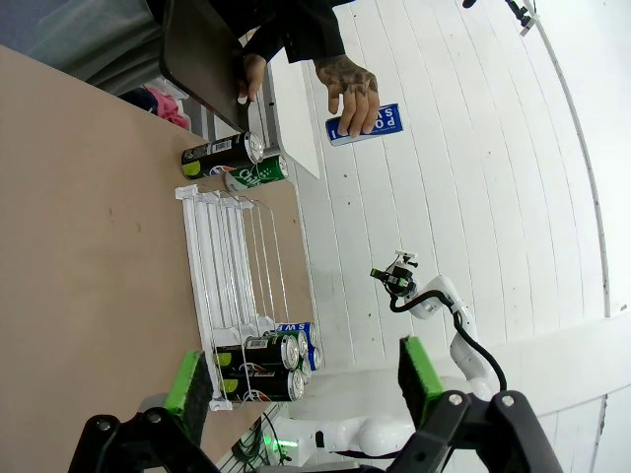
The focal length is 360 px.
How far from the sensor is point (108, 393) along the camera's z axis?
13.61 inches

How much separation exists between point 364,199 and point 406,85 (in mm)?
805

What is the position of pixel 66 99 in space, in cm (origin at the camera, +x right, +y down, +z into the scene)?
(-29.8, -17.0, 33.1)

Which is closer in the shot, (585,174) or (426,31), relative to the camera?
(585,174)

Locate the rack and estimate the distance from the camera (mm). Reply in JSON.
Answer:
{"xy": [212, 267], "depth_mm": 619}

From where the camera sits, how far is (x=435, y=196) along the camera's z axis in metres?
2.034

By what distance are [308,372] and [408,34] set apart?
90.59 inches

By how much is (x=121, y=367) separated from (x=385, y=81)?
2.228m

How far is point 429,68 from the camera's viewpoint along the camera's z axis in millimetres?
2065

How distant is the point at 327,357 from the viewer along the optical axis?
216.2 cm

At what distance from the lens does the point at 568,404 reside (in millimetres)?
1688

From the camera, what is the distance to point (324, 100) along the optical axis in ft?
7.247

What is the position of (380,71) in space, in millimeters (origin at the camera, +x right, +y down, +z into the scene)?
(430, -1107, 2139)

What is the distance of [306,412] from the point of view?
215.9 centimetres

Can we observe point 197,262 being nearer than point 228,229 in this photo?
Yes

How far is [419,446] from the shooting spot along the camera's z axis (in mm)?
78

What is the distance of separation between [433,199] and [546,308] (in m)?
0.993

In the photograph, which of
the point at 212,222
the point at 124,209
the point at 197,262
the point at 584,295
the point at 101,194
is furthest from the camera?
the point at 584,295
